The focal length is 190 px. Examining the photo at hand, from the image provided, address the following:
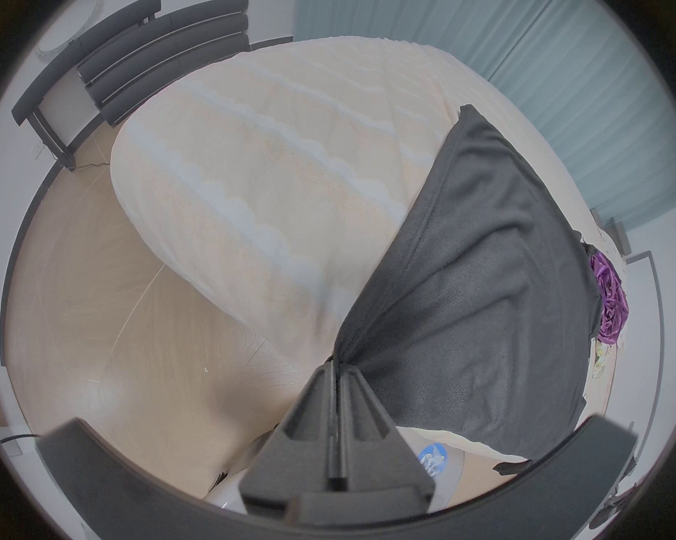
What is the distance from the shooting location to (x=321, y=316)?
0.102 metres

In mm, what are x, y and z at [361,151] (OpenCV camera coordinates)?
(19, -95, 135)

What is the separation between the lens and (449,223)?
129mm

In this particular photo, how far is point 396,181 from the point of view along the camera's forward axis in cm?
13.3

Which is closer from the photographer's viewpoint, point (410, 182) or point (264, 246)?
point (264, 246)

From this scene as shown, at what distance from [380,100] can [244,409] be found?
779 mm

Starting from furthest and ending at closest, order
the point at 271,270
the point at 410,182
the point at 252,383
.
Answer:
the point at 252,383, the point at 410,182, the point at 271,270

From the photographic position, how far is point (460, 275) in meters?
0.121

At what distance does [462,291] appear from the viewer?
0.120m

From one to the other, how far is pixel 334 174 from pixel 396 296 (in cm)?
9.3

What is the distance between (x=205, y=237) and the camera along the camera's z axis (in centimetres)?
9.8

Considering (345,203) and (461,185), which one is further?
(461,185)

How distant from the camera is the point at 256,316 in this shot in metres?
0.100

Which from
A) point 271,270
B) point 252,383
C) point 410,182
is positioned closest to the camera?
point 271,270

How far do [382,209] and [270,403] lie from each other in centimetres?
62.2

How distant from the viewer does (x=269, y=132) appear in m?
0.122

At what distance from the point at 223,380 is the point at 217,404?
0.096m

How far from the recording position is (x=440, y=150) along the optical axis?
0.154m

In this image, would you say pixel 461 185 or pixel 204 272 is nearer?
pixel 204 272

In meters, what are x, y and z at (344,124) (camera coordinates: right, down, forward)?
(0.006, -0.129, 0.141)

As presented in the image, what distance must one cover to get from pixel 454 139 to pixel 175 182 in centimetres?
26.3

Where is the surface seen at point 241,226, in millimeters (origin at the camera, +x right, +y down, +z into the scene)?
(-57, -26, 102)

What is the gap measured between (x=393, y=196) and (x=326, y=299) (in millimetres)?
87
